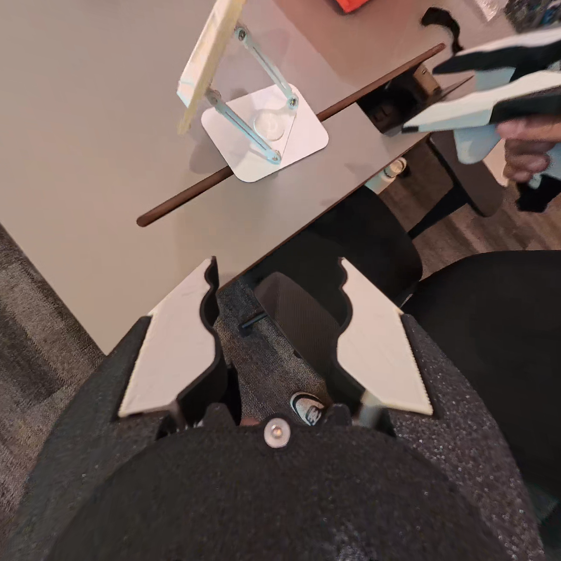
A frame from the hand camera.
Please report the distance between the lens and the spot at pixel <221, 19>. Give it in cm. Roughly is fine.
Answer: 18 centimetres from the camera.
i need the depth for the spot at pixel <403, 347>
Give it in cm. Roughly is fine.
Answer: Close to 8 centimetres.
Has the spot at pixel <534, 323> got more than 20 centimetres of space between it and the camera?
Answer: Yep.
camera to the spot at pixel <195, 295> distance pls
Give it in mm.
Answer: 99 millimetres.
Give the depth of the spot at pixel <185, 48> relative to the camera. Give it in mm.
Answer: 471 millimetres.
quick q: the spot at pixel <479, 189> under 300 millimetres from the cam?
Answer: Nope.
